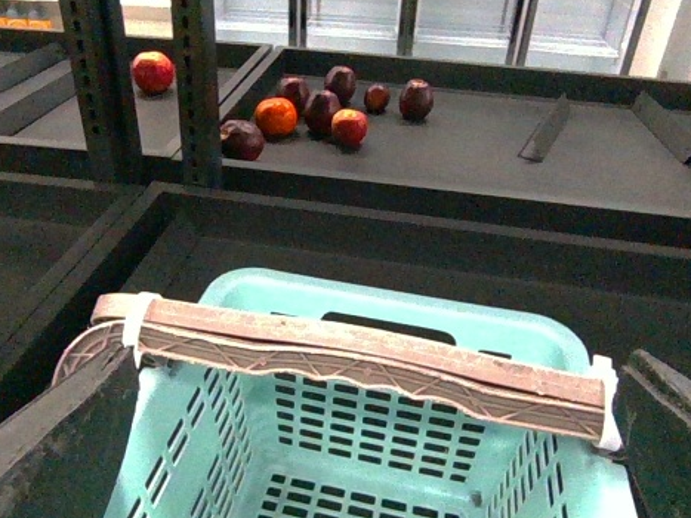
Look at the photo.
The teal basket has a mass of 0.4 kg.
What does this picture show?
A light teal slotted plastic basket sits in front of dark display shelves, with some red, orange and dark purple round fruits on a shelf behind it.
Say whether the arm needs to shift left or right to align with the spot at pixel (469, 381).
right
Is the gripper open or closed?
It looks open
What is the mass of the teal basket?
0.4 kg
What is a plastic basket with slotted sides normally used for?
It is normally used for holding and carrying items such as shopping.
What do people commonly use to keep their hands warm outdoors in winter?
Gloves or mittens
Along the gripper's pointing direction, how far is the fingertip plane from the spot at pixel (469, 381)? Use cm.
roughly 11.2 cm
What up/down adjustment of the end effector, in its own frame, centers it on the spot at pixel (469, 381)? Use cm.
11.0 cm down
